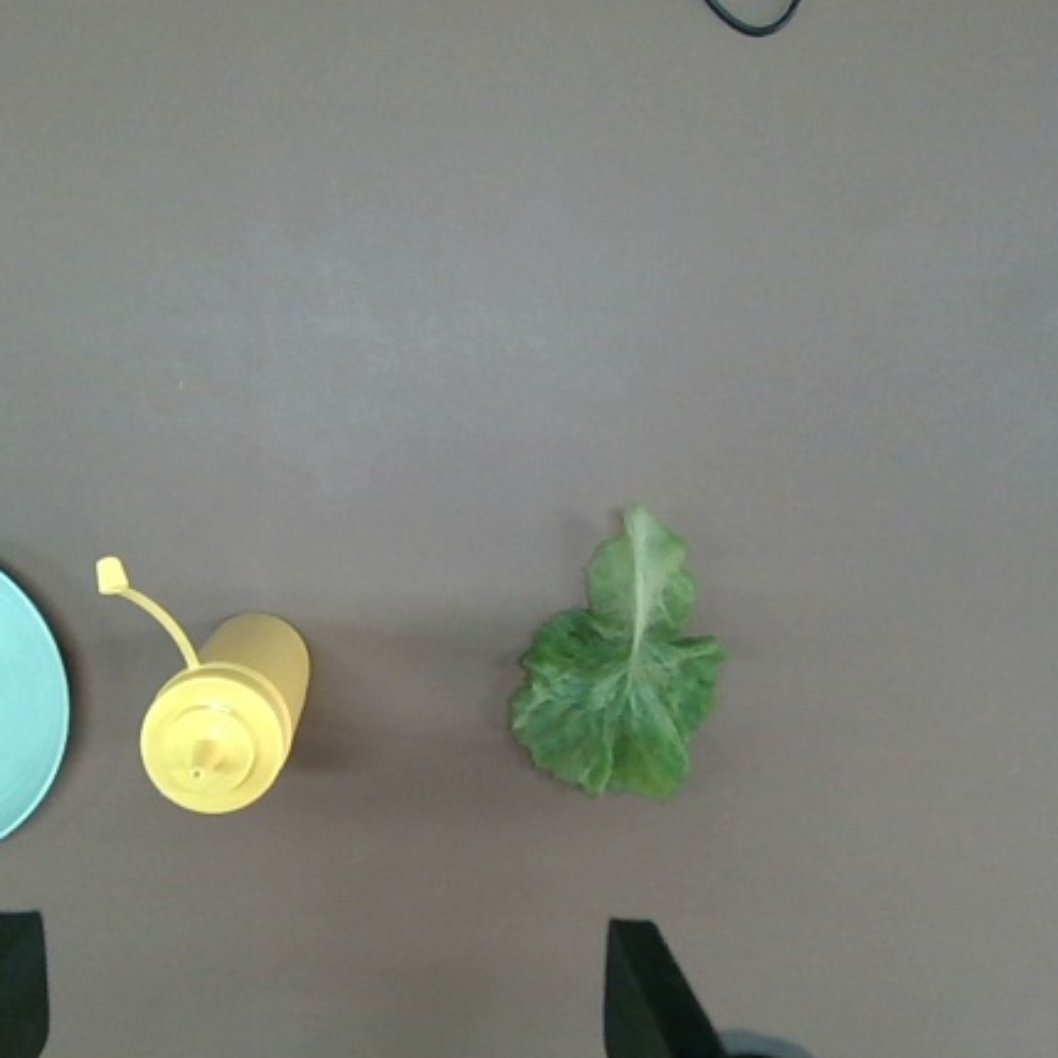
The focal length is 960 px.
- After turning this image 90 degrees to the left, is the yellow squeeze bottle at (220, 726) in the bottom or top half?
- bottom
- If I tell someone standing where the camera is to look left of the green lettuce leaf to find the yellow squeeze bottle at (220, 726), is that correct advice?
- yes
